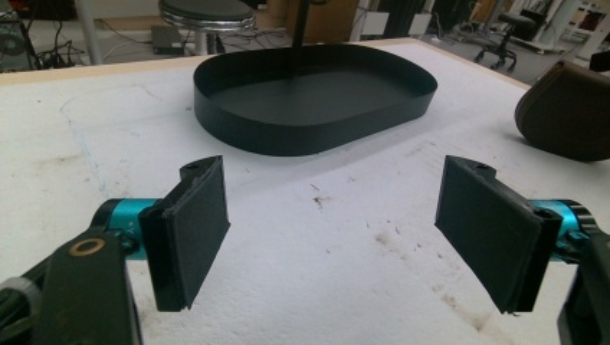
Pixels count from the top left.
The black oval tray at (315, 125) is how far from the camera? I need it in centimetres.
24.5 centimetres
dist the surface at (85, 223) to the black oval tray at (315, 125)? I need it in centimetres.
16.3 centimetres
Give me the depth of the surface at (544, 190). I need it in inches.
11.3 inches
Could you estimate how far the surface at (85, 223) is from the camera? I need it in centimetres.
17.1 centimetres
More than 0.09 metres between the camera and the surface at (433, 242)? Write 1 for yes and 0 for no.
1
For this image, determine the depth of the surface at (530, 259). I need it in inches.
2.7 inches
